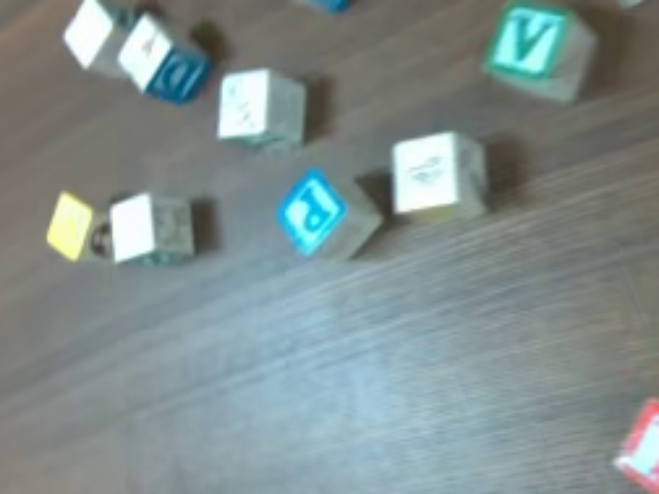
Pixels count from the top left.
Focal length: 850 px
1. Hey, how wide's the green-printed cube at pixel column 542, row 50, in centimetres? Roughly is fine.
4 cm
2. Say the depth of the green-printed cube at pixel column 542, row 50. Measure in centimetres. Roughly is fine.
33 cm
